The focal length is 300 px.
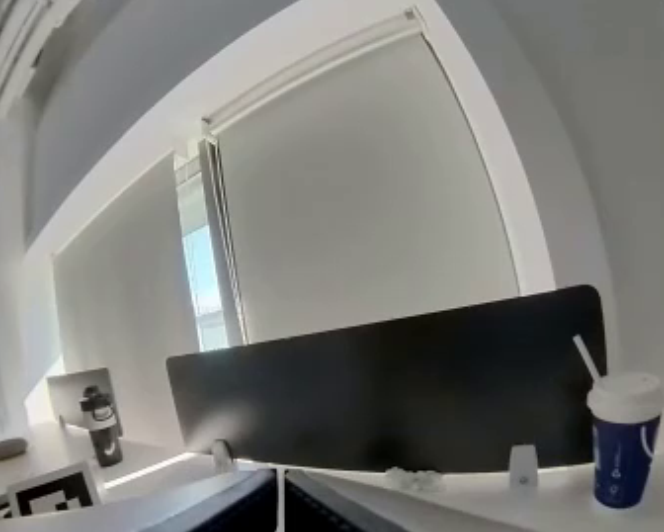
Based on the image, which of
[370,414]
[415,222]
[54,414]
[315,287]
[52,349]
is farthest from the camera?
[52,349]

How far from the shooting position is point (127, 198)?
106.6cm

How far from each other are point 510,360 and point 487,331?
5.0 centimetres

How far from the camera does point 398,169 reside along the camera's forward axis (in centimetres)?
72.3

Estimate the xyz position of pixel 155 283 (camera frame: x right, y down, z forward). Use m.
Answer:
(-0.624, 0.047, 0.944)

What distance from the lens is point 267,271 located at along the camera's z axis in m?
0.823

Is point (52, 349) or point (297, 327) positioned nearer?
point (297, 327)

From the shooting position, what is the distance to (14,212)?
1284mm

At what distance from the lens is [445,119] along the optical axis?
2.278ft

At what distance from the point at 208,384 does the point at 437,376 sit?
44.6 centimetres

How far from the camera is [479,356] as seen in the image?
1.234ft

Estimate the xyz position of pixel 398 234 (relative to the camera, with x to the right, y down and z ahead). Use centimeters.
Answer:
(15.4, -7.4, 70.6)

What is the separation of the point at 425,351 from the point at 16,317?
2.086 metres

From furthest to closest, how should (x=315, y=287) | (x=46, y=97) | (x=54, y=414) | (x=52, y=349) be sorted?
(x=46, y=97) > (x=52, y=349) > (x=54, y=414) > (x=315, y=287)

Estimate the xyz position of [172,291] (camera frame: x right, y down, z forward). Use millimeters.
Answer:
(-527, 74, 903)

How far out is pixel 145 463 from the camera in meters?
0.540

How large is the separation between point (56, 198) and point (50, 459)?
1.196 meters

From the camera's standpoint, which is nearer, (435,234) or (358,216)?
(435,234)

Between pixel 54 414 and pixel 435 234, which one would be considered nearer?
pixel 435 234

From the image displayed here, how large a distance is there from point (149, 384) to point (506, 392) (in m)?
1.111

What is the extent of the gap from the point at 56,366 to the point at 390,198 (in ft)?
6.507

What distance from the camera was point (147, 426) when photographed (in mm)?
913

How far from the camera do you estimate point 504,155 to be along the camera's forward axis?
1.721 ft
